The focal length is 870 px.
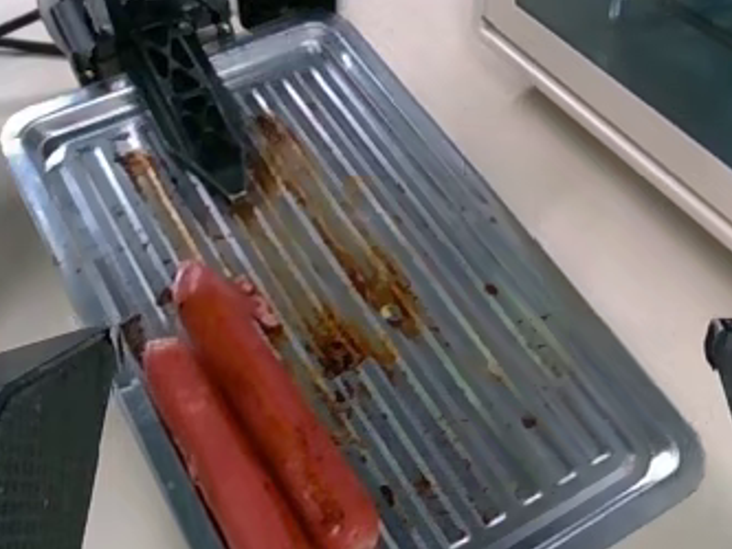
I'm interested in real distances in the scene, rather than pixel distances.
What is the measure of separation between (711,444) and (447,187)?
13.5cm

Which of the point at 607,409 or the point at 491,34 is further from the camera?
the point at 491,34

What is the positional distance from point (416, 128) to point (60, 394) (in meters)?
0.279

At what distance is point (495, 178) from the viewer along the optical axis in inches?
16.09

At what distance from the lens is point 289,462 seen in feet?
0.801

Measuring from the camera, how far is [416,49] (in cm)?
49.0

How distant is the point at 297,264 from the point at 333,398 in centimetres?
5.5

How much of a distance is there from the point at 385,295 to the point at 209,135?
8.5 centimetres

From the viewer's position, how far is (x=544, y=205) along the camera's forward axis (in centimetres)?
39.7

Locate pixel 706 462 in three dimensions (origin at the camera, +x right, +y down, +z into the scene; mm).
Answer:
(117, 65, 295)

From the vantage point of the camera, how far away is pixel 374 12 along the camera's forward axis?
520mm

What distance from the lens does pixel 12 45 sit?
454 millimetres

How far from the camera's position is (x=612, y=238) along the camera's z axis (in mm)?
381

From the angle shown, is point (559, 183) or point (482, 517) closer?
point (482, 517)

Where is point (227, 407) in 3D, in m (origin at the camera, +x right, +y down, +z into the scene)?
(-0.042, 0.040, 0.262)

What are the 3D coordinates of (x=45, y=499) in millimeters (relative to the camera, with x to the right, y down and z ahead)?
(-29, 21, 79)

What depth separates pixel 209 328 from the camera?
0.272 metres

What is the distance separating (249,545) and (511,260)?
0.481ft

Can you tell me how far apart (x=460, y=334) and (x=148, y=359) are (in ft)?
0.351

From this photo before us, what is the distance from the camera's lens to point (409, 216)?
1.086ft
